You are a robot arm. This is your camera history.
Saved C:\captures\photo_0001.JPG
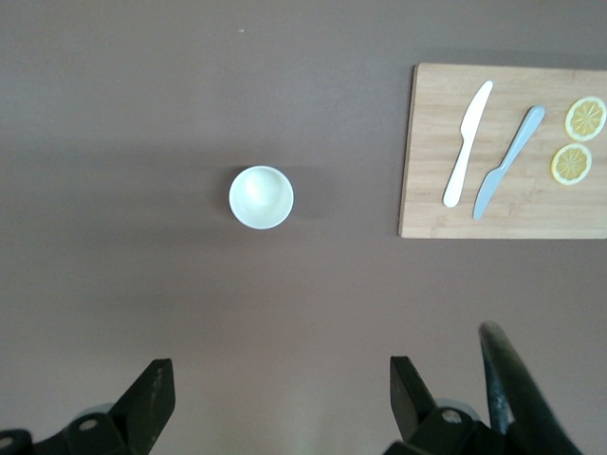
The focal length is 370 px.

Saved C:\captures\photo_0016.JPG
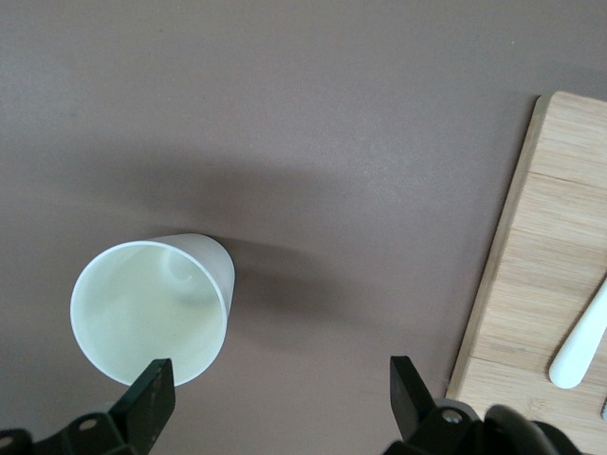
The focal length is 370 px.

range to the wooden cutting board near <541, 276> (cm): 24.6
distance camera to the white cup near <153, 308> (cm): 23.0
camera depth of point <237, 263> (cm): 25.5
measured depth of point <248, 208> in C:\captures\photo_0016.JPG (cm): 25.0
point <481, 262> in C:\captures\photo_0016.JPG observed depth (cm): 25.7
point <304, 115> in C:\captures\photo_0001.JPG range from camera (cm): 49.3
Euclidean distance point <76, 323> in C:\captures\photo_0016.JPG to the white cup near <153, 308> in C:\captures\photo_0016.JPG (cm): 5.5
